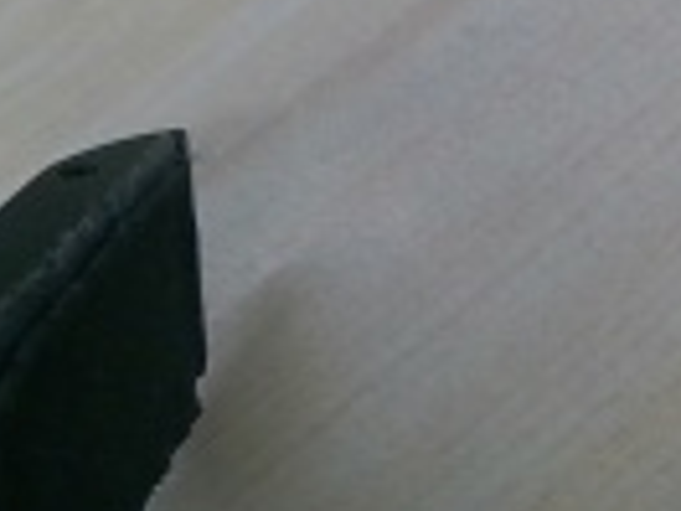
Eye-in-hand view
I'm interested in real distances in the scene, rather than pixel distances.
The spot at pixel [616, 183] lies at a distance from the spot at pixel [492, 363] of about 2.3 centimeters.
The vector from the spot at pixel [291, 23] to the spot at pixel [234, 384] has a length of 4.0 centimeters.
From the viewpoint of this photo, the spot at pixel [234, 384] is 11.5 centimeters away.
